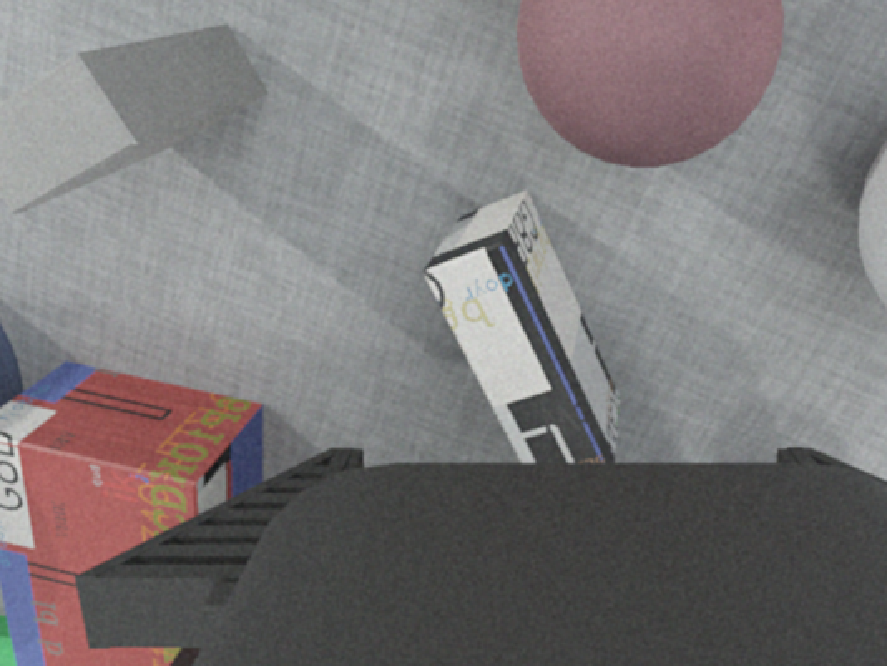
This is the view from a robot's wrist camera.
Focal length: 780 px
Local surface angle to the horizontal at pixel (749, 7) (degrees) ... 48°
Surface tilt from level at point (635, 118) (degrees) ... 25°
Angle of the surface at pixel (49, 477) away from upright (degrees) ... 90°
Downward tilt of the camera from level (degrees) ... 59°
